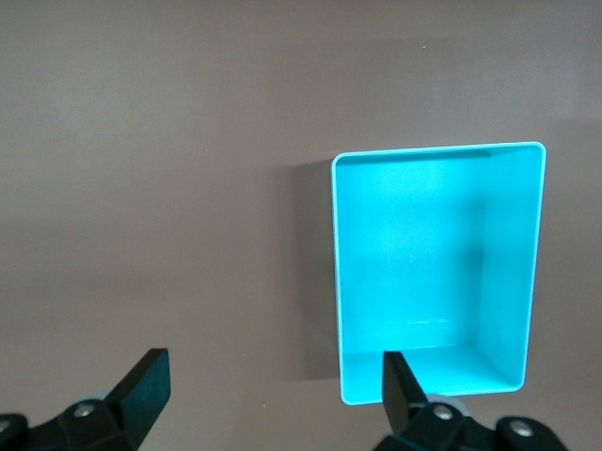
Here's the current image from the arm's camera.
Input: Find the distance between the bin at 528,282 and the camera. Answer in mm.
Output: 449 millimeters
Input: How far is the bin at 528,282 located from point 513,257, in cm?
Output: 3.7 centimeters
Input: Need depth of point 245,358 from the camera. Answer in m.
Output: 0.552 meters
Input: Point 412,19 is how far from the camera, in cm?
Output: 46.1 centimeters
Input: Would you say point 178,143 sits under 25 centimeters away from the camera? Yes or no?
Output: no
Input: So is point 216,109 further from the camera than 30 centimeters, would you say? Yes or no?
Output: yes
